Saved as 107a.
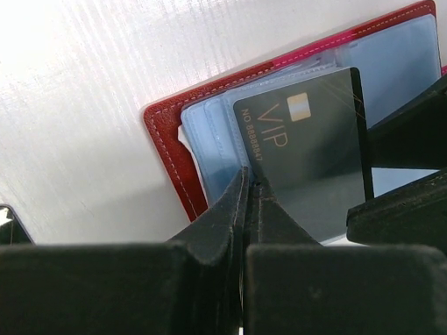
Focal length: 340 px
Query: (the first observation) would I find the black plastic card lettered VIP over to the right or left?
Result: Right.
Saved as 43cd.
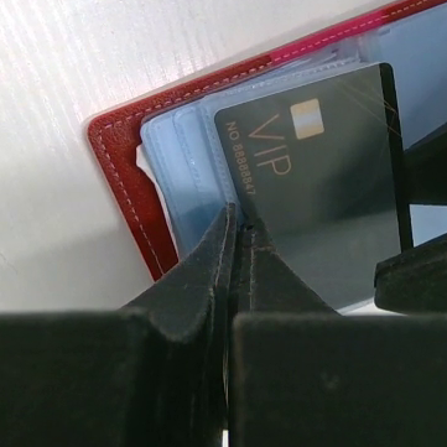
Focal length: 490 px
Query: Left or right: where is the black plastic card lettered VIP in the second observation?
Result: Right.
